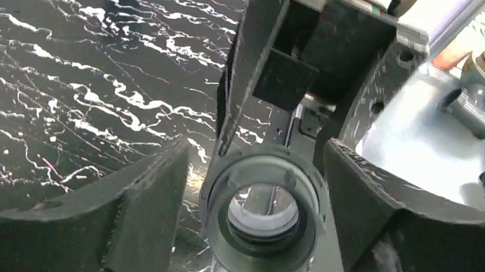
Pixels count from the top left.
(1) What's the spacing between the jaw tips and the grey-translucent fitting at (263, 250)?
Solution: The gap is 6.5 cm.
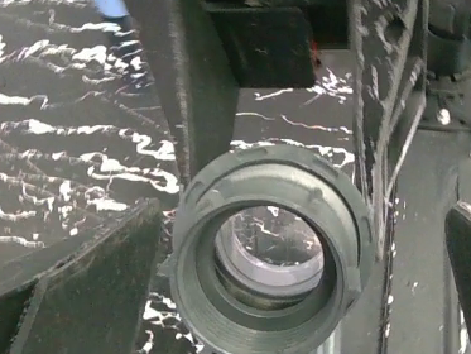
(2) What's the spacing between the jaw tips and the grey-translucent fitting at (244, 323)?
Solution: The gap is 4.8 cm.
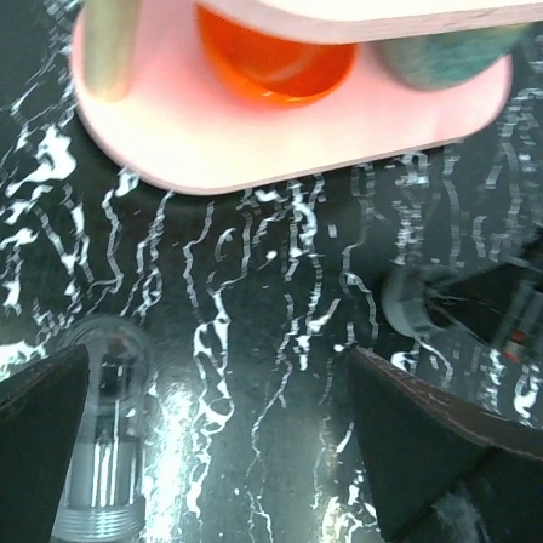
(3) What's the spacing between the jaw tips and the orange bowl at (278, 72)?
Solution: The gap is 24.9 cm.
